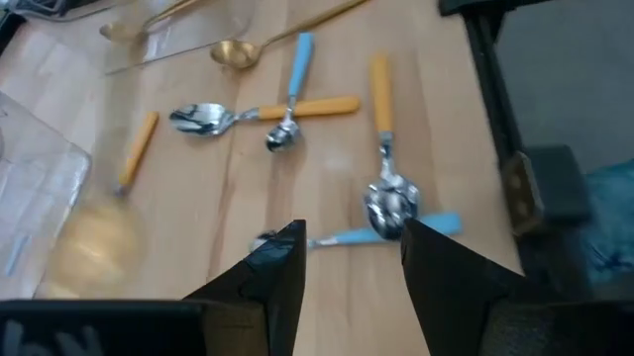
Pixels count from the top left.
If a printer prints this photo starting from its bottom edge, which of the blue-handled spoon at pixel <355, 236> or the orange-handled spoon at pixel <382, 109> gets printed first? The blue-handled spoon.
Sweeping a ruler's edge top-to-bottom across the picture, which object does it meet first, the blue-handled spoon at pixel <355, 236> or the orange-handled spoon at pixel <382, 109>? The orange-handled spoon.
